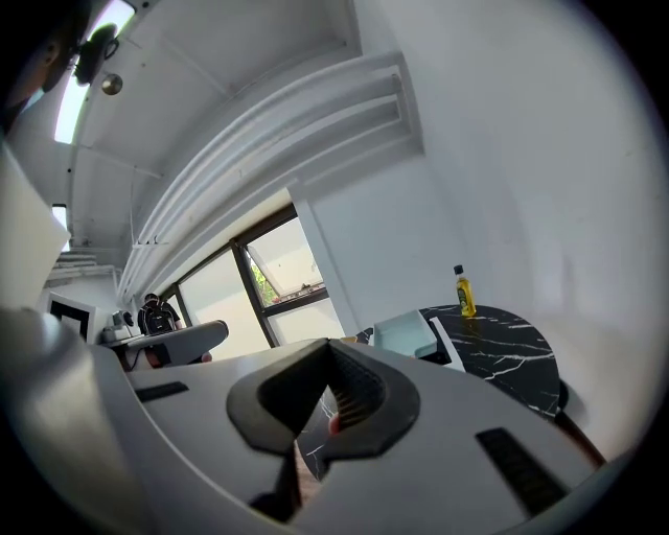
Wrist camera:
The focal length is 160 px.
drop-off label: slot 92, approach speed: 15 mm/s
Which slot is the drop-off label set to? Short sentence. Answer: The drop-off label is set to slot 92.
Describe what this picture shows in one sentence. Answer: A wide-angle view past a grey and black gripper shows a white room with windows, a dark marbled table holding a few items, and a person with a backpack in the background.
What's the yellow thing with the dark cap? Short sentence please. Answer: It's a bottle with a yellow body and a dark cap.
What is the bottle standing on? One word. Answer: Table
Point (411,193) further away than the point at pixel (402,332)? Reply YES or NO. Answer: YES
